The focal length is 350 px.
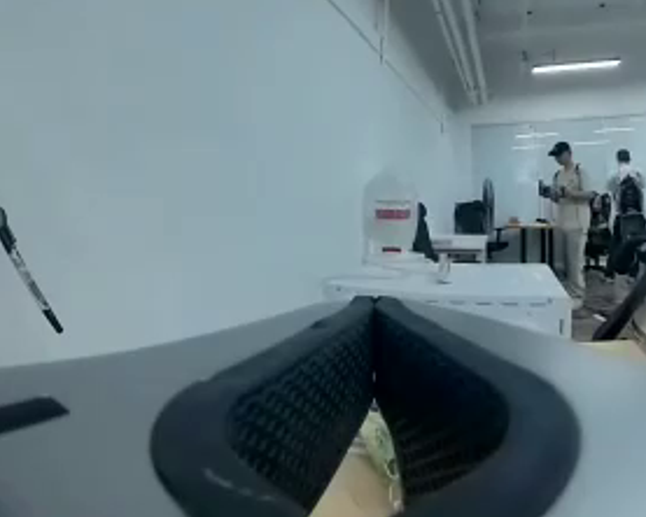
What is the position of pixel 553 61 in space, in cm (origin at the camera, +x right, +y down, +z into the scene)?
(337.4, -264.3, 386.2)

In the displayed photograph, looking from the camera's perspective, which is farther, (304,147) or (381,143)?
(381,143)

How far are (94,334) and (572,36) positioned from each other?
6.136 meters

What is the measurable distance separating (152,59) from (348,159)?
122.2 cm

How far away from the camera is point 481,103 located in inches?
181.19

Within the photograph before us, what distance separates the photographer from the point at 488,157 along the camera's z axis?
4700 millimetres

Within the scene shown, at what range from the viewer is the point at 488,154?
4.692 m

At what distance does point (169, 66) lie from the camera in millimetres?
792

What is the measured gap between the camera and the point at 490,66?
4.489m

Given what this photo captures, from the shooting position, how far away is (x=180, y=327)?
99.0 centimetres

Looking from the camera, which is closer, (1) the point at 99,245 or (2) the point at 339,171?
(1) the point at 99,245

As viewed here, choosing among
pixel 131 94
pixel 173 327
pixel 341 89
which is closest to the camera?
pixel 131 94

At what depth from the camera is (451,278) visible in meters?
0.738

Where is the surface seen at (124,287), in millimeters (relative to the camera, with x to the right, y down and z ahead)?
(-458, 89, 821)

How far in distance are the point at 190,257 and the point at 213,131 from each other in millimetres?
363

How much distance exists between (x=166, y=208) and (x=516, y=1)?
492.7 centimetres

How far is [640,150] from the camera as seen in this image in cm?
376.5

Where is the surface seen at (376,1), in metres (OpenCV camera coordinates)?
(0.338, -1.743, 1.954)

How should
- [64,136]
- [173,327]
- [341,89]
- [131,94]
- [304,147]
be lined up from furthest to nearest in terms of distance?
[341,89] → [304,147] → [173,327] → [131,94] → [64,136]

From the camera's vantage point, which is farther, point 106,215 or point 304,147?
point 304,147

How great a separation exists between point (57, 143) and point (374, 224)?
65.67 inches

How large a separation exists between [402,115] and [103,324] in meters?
2.535

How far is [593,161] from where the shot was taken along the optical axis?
13.595ft
